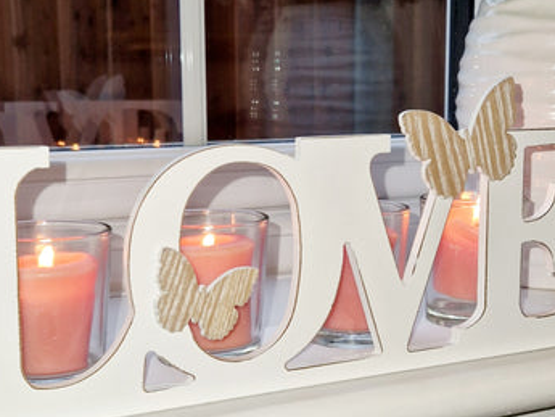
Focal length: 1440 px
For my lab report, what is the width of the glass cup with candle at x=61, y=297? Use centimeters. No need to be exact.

I'd put it at 4 cm.

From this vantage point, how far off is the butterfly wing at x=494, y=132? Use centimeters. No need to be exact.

Its depth is about 70 cm.

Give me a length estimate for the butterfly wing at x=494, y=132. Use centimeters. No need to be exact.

It's about 5 cm long.

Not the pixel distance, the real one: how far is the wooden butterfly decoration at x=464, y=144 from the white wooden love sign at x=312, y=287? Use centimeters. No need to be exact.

~10 cm

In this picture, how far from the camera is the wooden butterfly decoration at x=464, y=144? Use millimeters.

689 mm.

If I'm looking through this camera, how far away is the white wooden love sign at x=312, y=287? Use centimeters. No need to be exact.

The white wooden love sign at x=312, y=287 sits about 67 cm away.

